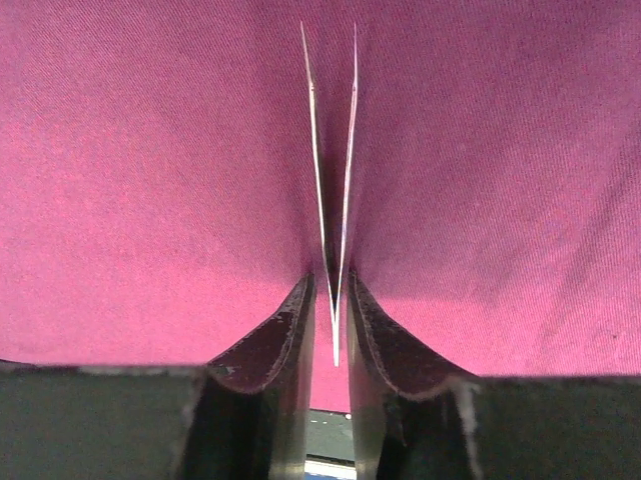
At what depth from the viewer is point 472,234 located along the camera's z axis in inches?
5.07

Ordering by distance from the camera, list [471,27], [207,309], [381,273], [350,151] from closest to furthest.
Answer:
[471,27] < [350,151] < [381,273] < [207,309]

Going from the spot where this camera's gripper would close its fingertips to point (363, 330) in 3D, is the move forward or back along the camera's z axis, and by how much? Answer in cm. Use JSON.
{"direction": "back", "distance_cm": 5.2}

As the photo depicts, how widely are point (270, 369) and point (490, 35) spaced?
3.44 inches

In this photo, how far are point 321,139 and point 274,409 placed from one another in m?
0.084

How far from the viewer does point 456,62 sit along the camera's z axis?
0.102m

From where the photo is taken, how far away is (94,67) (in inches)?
4.73

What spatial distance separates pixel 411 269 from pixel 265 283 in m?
0.052

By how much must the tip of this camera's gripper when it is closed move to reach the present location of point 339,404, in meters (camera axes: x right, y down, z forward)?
(0.005, 0.056, 0.041)

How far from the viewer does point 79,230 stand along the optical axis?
15.8cm

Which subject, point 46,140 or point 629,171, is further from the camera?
point 46,140

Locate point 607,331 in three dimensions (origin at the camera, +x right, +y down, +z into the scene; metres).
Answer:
(0.096, 0.031, 0.140)

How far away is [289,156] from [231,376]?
71mm

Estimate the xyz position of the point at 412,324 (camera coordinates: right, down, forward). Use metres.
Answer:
(0.033, 0.030, 0.155)

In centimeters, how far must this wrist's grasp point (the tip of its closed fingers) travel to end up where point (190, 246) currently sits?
5.1

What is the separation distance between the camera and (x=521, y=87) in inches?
4.03

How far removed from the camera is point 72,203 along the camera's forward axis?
15.1cm

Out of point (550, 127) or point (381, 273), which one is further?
point (381, 273)

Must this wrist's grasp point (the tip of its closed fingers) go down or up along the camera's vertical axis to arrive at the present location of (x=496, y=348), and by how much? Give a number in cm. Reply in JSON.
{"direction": "down", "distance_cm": 2.2}

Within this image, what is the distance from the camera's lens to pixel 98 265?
0.167 m

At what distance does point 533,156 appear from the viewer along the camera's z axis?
111 millimetres

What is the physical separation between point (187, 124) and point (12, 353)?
0.168 meters

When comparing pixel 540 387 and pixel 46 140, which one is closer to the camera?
pixel 540 387

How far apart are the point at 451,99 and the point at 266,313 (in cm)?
10.1

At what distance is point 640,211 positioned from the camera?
0.376ft

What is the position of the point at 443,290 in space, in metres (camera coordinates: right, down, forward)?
(0.041, 0.017, 0.143)

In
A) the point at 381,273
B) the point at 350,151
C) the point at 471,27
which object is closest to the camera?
the point at 471,27
